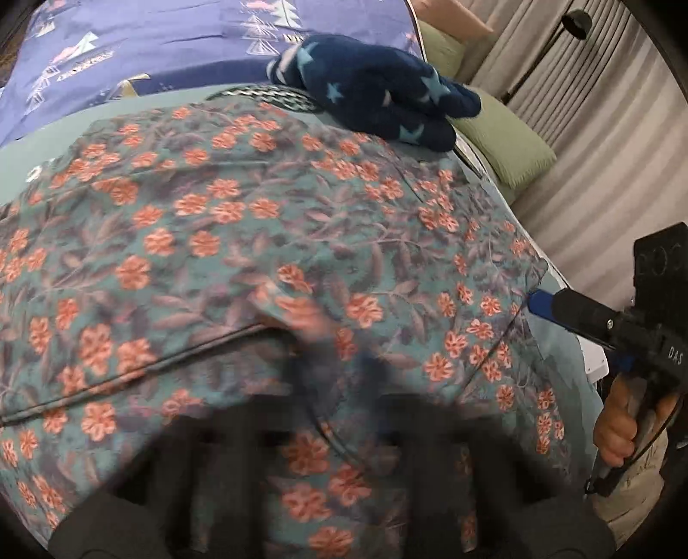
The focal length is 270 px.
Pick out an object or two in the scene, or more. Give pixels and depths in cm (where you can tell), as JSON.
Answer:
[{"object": "purple patterned sheet", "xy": [171, 38]}, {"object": "green cushion", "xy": [508, 142], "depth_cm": 74.5}]

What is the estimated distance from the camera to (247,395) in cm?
9.6

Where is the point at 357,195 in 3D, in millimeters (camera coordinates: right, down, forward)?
(18, -58, 193)

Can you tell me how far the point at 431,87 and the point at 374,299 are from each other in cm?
24.8

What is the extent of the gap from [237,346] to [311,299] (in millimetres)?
43

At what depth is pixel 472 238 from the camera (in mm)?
213

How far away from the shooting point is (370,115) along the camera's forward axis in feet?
0.793

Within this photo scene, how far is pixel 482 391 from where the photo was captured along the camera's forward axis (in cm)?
12.9

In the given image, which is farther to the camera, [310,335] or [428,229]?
[428,229]

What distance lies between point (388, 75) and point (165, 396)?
305 millimetres

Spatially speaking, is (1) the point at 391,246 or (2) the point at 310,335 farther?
(1) the point at 391,246

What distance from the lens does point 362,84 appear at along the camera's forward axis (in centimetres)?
21.6

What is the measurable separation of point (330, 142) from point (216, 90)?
0.588ft

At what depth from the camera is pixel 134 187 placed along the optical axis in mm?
127

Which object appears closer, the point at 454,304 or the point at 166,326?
the point at 166,326

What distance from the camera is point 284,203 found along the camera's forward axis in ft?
0.538

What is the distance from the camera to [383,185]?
0.212m

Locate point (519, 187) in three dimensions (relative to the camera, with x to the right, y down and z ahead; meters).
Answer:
(0.725, -0.332, 0.808)
